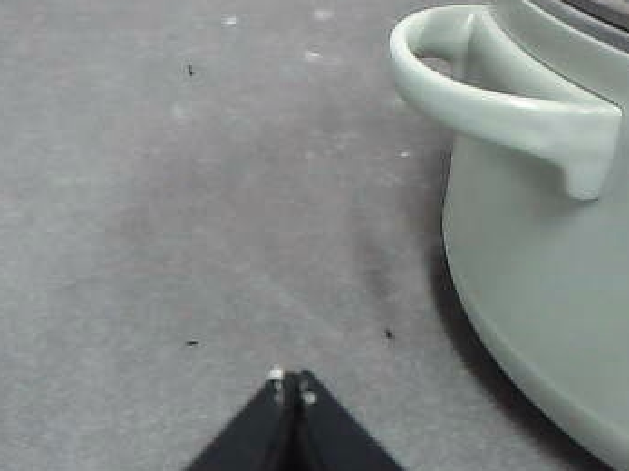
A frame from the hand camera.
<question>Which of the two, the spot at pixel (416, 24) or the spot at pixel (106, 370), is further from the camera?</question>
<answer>spot at pixel (106, 370)</answer>
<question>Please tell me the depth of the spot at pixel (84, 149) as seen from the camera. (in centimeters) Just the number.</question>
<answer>42.3</answer>
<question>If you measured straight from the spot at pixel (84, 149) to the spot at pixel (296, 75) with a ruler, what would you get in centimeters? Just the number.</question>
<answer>14.3</answer>
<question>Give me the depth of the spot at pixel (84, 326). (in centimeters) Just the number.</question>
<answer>31.1</answer>
